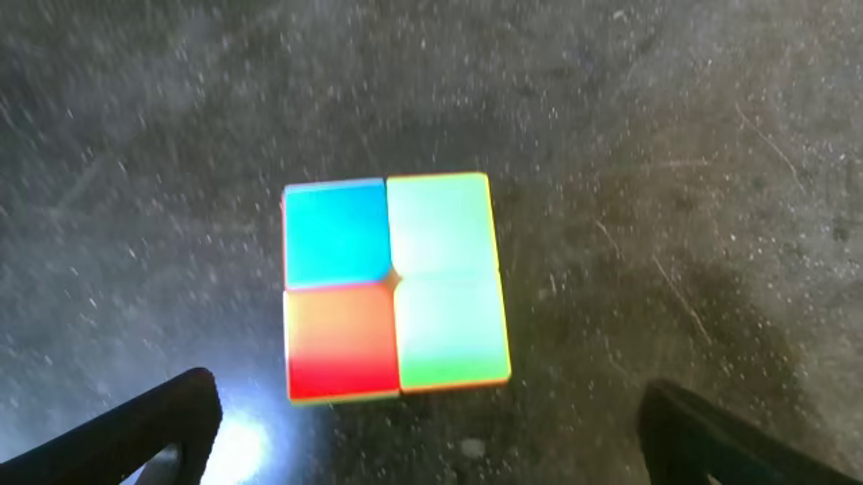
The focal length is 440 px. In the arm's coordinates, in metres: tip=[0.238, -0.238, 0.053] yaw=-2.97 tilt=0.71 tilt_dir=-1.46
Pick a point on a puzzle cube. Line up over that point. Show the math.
Puzzle cube: at (394, 286)
Spot straight below the gripper: (430, 382)
Gap right in the image ≈ -0.009 m
Gap up in the image ≈ 0.021 m
Image right, in the arm's axes = (cos(yaw), sin(yaw)) = (cos(-2.97), sin(-2.97)) = (-0.985, -0.171)
Image up, in the arm's axes = (-sin(yaw), cos(yaw)) = (0.171, -0.985)
Move = gap right · image right + gap up · image up = -0.009 · (-0.985, -0.171) + 0.021 · (0.171, -0.985) = (0.012, -0.019) m
New position = tip + move = (0.238, -0.238) + (0.012, -0.019) = (0.250, -0.257) m
Length of the move = √(0.012² + (-0.019)²) = 0.022 m
Already lined up (within 0.02 m)? 0.022 ≥ 0.02, so no
